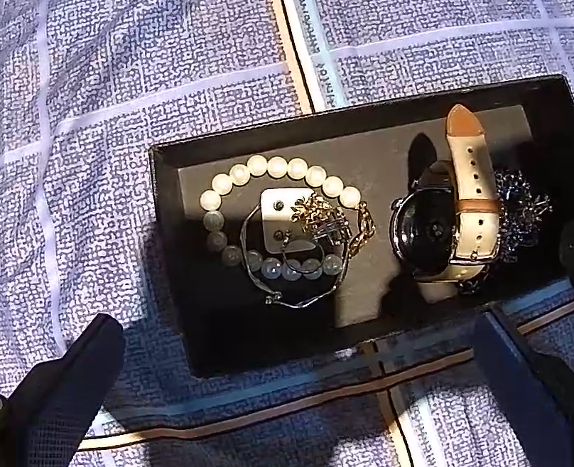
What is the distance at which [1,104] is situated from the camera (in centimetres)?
20.7

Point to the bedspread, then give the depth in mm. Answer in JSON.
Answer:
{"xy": [159, 29], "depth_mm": 210}

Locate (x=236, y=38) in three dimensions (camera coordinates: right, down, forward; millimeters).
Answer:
(-27, -103, 215)

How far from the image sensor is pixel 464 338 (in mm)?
206

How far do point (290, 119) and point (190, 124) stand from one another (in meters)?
0.066

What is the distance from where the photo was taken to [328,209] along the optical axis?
0.678ft

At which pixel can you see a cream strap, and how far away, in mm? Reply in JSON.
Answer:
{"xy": [472, 194], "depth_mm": 153}

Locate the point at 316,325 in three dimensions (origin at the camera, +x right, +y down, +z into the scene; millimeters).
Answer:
(14, 44, 206)

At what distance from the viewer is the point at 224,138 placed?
0.177 metres

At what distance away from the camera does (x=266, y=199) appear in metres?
0.205

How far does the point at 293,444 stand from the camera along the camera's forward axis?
200 millimetres

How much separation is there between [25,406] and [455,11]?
0.265m

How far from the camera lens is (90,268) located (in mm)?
202

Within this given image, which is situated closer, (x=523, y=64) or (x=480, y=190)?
(x=480, y=190)

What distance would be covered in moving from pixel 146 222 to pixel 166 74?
0.256 feet

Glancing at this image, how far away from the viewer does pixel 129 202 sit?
0.208 meters

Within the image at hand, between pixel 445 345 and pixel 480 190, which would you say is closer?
pixel 480 190

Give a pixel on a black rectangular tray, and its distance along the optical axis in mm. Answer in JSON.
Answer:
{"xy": [188, 336], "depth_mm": 171}

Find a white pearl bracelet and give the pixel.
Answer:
(278,168)

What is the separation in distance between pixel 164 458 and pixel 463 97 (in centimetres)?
22.8
